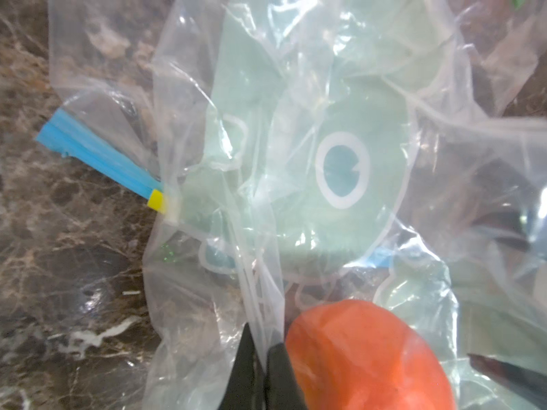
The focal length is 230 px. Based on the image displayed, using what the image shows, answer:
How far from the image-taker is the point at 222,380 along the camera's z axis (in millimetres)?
123

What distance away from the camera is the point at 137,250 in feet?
0.345

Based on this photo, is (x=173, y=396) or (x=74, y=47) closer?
(x=74, y=47)

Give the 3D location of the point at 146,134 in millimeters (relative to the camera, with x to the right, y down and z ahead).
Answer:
(-59, -30, 102)

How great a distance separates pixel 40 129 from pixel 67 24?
4.2 cm

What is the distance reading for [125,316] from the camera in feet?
0.346

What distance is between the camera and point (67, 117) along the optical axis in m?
0.088

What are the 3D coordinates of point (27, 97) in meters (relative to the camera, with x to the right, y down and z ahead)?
(-0.098, -0.040, 0.085)

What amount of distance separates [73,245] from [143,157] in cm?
4.7

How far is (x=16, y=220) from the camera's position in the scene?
8.7cm

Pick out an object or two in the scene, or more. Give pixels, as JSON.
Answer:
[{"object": "orange", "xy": [367, 358]}]

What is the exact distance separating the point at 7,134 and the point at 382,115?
16.1cm

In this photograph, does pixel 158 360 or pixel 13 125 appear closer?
pixel 13 125

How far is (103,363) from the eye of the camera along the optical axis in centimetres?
10.4

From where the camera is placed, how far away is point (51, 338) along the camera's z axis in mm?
95

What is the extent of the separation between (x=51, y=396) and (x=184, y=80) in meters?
0.147

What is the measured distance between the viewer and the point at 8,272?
87 mm
